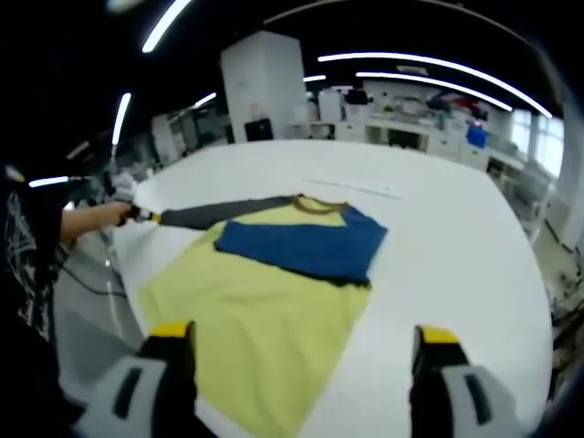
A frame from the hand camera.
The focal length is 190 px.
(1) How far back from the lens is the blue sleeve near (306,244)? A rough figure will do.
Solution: Estimated at 33 cm.
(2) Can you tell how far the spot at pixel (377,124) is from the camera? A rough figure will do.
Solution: Somewhere near 191 cm.
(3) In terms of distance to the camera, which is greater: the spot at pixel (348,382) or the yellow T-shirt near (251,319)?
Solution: It's the yellow T-shirt near (251,319).
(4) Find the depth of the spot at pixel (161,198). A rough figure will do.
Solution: Its depth is about 69 cm.
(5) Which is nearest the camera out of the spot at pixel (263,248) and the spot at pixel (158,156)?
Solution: Should be the spot at pixel (263,248).
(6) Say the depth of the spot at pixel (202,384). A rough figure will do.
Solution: It's about 16 cm away.
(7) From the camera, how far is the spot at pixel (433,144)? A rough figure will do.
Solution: It's roughly 161 cm from the lens.
